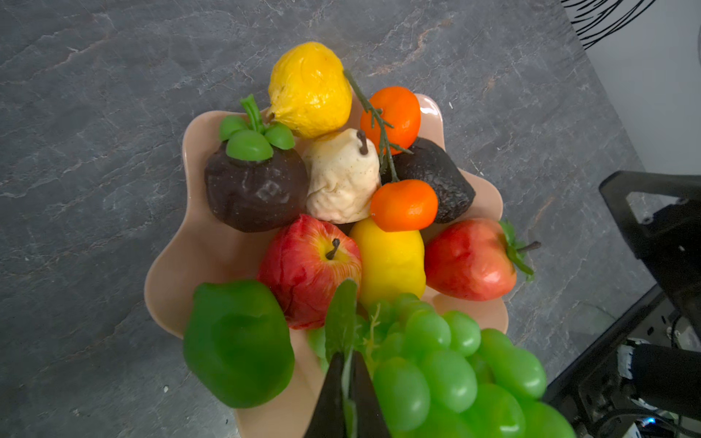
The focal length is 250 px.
> If something struck the bowl at column 210, row 253 on its right as seen in the photo, would the bowl at column 210, row 253 move toward the middle or the edge of the frame?
The edge
> Going by the picture, should the bowl at column 210, row 253 be shifted right or left to make it less off-centre?
Right
